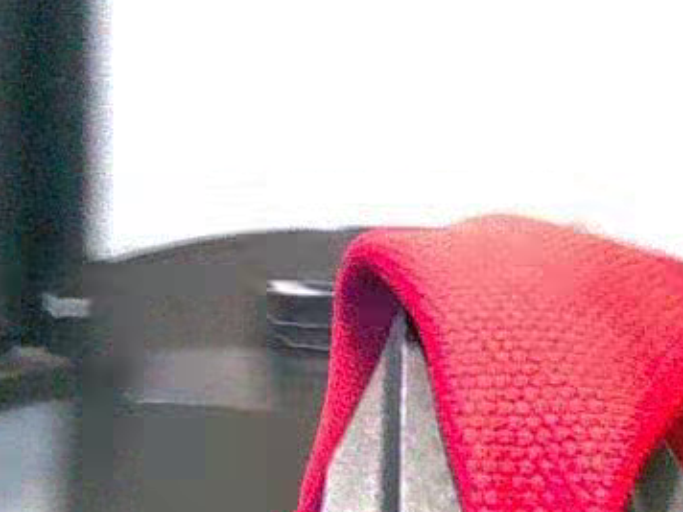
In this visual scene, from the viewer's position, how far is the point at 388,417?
0.08 meters

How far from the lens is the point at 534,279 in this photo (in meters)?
0.08

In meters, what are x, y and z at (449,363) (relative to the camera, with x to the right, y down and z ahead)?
(0.010, 0.010, 0.075)

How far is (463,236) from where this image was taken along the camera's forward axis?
9.4cm

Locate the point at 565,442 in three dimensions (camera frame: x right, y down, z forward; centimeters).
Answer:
(1.9, 1.6, 6.7)

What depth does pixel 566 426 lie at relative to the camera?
0.07 m

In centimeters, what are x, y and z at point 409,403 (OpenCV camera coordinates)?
(0.7, 1.4, 7.7)

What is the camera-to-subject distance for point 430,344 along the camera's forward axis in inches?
3.05

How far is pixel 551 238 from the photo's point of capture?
0.306 ft

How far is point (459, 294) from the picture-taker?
81mm

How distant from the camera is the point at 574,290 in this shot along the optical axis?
82 mm

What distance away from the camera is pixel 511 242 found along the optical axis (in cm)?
9.3
